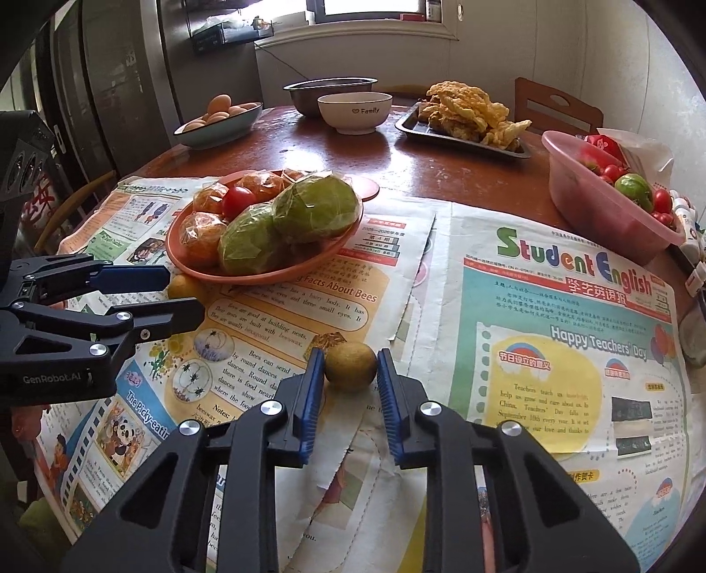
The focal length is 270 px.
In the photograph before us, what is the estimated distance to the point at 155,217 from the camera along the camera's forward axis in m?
0.25

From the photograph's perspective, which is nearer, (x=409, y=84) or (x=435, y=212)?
(x=435, y=212)

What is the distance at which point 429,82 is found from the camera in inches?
34.68

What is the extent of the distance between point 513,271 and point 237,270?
0.18m

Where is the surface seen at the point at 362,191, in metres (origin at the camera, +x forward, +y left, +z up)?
(0.193, -0.010, 0.074)

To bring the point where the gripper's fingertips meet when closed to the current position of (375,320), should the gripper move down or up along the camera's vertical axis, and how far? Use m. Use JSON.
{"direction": "up", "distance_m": 0.020}

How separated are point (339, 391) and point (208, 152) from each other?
470mm

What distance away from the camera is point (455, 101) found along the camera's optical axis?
12.14 inches

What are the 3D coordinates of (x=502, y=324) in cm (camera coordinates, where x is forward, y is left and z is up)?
(14.1, -9.0, -2.0)

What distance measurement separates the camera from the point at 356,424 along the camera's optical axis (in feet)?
0.37

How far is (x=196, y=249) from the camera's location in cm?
15.9

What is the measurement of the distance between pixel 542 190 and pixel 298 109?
18.19 inches

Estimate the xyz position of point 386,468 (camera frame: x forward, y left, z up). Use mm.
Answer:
(100, -16, -78)

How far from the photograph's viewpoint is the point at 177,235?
18.4cm

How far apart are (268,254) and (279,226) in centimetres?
1.7

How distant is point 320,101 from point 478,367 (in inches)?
16.69

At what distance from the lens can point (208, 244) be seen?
0.530 feet

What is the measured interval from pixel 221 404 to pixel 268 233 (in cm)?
9.9

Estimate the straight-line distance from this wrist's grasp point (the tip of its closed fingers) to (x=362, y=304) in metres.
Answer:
0.04

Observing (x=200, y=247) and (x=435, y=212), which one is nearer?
(x=200, y=247)

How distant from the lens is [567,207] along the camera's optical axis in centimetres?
20.0

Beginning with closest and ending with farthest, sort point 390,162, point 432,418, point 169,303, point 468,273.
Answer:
point 432,418
point 169,303
point 468,273
point 390,162

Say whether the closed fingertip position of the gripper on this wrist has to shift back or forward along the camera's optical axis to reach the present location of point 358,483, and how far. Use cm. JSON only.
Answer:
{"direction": "back", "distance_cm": 3.3}

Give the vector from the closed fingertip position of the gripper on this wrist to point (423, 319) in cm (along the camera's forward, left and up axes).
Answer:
(1.9, -4.1, 2.0)

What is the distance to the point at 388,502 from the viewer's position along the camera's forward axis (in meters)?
0.09

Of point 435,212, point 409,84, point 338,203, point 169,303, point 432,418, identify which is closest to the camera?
point 432,418

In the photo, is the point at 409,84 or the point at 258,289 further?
the point at 409,84
